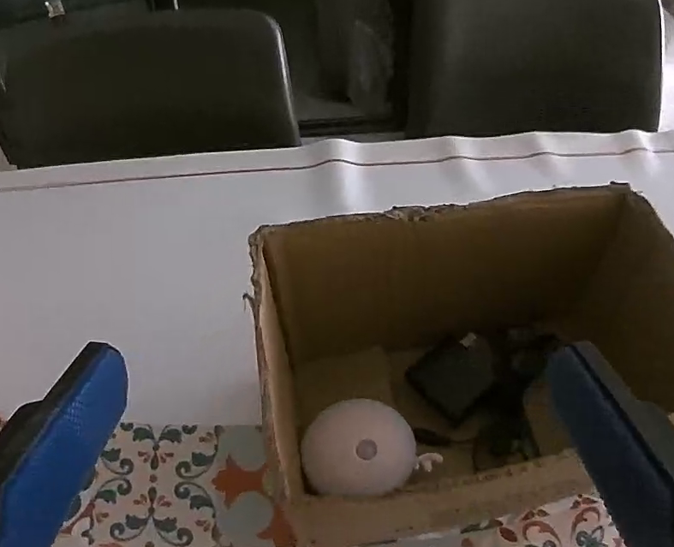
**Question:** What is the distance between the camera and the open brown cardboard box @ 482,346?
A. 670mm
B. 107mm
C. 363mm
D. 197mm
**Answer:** C. 363mm

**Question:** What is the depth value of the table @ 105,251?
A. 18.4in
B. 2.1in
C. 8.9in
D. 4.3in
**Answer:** A. 18.4in

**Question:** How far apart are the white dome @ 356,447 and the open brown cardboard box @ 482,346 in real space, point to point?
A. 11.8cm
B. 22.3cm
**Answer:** A. 11.8cm

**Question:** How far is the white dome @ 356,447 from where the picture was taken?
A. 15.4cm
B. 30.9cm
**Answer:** B. 30.9cm

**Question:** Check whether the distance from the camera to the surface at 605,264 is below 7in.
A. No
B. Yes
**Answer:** A. No

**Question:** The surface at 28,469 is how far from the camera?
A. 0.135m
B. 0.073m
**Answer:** B. 0.073m

